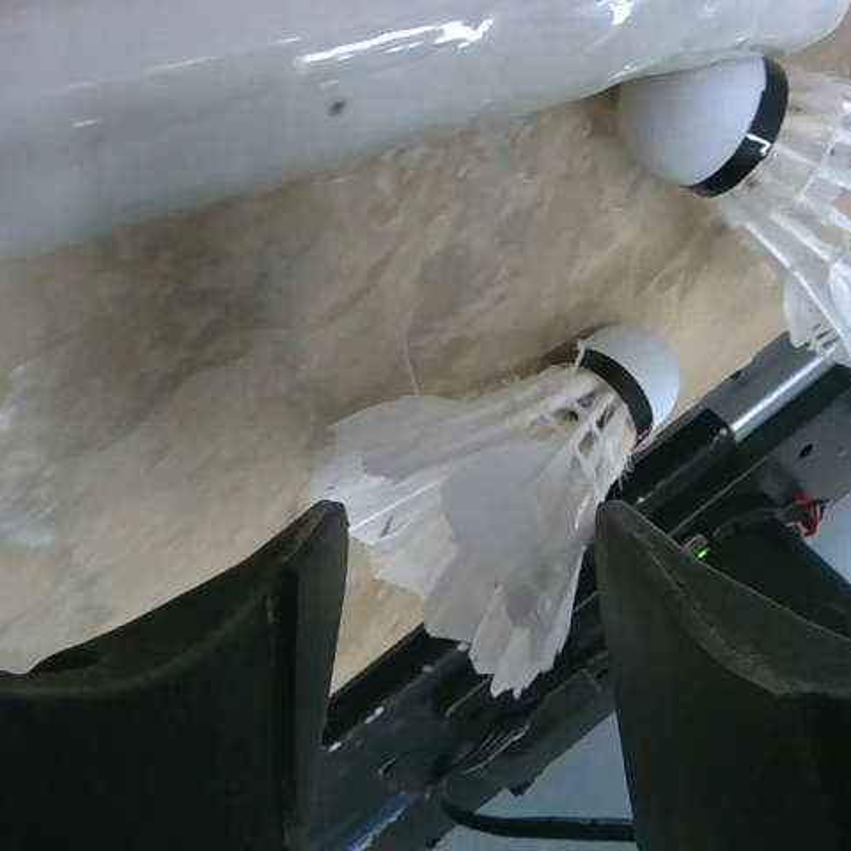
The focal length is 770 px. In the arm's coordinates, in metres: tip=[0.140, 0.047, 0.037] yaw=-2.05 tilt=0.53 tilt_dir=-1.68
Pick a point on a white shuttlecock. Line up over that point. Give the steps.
White shuttlecock: pixel (468, 483)
Going straight down, the gripper lands at: (448, 483)
Error right in the picture ≈ 0.004 m
Error up in the picture ≈ 0.000 m
Picture right, in the arm's axes = (cos(yaw), sin(yaw)) = (cos(-2.05), sin(-2.05)) = (-0.461, -0.887)
Picture up, in the arm's axes = (-sin(yaw), cos(yaw)) = (0.887, -0.461)
Move = error right · picture right + error up · picture up = 0.004 · (-0.461, -0.887) + 0.000 · (0.887, -0.461) = (-0.002, -0.004) m
Goal = tip + move = (0.140, 0.047) + (-0.002, -0.004) = (0.138, 0.043) m
Length of the move = √((-0.002)² + (-0.004)²) = 0.004 m
Already lined up (within 0.02 m)? 0.004 < 0.02, so yes
